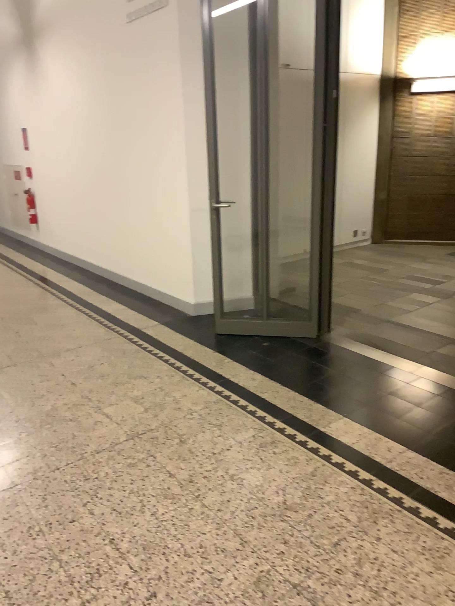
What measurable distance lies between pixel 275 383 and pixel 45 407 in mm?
1408

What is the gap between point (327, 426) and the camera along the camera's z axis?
8.93ft

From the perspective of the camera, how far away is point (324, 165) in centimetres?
357

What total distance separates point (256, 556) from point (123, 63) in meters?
4.31

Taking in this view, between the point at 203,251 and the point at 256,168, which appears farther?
the point at 203,251

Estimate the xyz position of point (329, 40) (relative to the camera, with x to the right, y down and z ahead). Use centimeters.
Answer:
(69, -171, 337)

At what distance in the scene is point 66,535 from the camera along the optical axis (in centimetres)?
202

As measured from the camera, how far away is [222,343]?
3.88 meters

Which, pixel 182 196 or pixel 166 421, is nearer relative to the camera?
pixel 166 421

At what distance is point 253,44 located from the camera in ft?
13.1

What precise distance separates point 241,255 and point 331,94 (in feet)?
5.04

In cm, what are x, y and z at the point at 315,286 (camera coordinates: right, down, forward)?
(68, -8, 385)

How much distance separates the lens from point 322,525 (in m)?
2.02

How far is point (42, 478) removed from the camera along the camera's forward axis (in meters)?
2.36

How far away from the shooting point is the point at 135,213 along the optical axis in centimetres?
499

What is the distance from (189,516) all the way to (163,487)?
225mm

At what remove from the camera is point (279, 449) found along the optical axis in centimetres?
253

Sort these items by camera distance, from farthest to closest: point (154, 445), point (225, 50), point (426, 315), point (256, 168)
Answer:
1. point (426, 315)
2. point (225, 50)
3. point (256, 168)
4. point (154, 445)

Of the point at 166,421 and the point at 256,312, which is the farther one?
the point at 256,312

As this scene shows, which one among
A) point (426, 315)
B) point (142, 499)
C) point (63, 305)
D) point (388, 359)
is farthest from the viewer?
point (63, 305)

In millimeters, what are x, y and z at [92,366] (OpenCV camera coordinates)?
(-940, 495, 3545)

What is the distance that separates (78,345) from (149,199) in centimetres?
159

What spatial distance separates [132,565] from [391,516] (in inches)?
41.0
